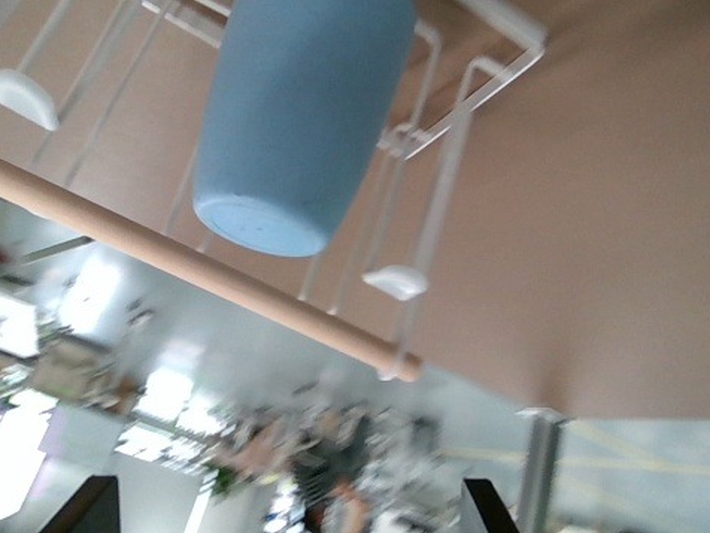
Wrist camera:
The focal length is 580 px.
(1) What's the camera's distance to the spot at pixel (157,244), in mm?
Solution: The spot at pixel (157,244) sits about 234 millimetres away.
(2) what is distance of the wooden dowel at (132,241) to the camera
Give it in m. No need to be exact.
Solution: 0.23 metres.
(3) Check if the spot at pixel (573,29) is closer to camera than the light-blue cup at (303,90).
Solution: no
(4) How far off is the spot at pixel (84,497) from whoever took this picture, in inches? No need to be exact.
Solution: Close to 5 inches.
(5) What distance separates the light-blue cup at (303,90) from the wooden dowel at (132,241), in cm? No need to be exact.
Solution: Estimated: 9 centimetres.
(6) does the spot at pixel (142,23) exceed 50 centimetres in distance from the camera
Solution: no
